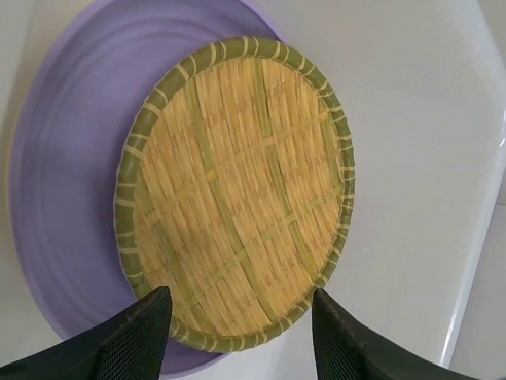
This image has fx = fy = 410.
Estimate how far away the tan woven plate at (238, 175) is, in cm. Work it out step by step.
True size: about 17.0 cm
Edges: (219, 351), (250, 38)
Size in pixels = sqrt((250 - 219)^2 + (351 - 38)^2) = 315 px
Depth = focal length * true size / size in pixels = 410 * 17.0 / 315 = 22.1 cm
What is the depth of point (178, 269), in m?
0.212
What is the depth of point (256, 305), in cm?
25.6
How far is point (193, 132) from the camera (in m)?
0.200
